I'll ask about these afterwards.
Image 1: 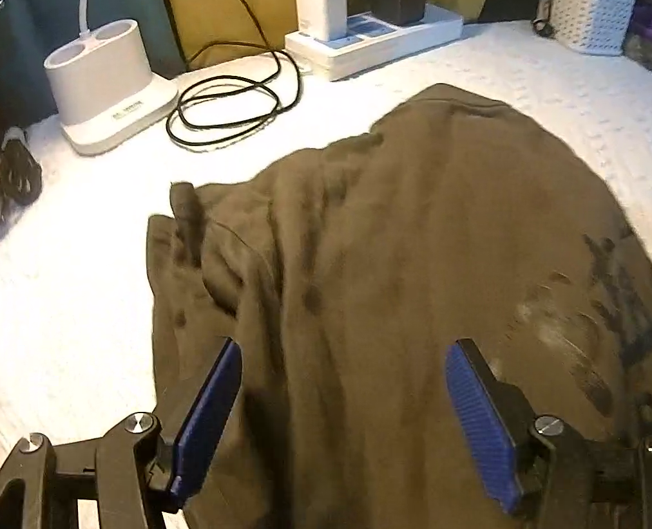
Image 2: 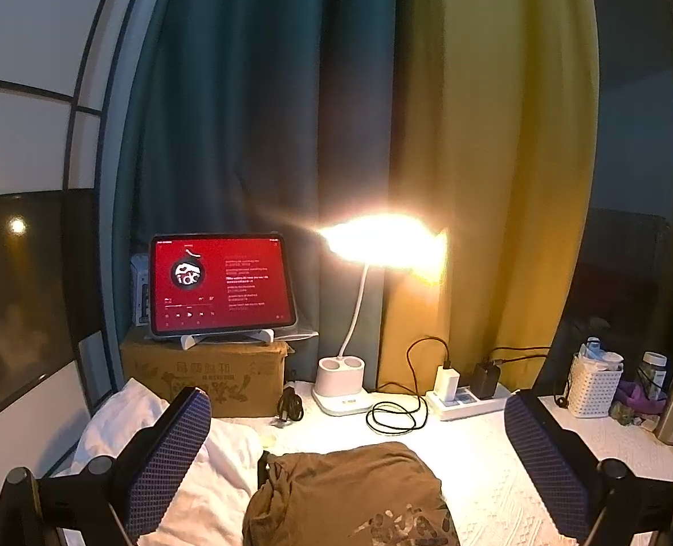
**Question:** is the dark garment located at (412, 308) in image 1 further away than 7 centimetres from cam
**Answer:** Yes

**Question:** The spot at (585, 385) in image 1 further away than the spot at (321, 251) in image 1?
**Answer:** No

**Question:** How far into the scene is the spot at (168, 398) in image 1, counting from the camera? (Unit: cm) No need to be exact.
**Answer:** Roughly 9 centimetres.

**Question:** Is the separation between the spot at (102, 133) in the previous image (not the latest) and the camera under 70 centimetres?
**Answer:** Yes

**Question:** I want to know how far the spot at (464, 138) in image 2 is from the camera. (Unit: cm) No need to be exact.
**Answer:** It's about 51 centimetres away.

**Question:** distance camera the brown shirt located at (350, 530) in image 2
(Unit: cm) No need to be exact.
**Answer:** Approximately 32 centimetres.

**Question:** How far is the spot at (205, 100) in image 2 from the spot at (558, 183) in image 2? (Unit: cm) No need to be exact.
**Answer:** roughly 66 centimetres

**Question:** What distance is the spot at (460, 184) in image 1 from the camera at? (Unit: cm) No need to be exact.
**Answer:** Close to 20 centimetres.

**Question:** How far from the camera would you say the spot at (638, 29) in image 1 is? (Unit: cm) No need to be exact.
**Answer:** Approximately 34 centimetres.

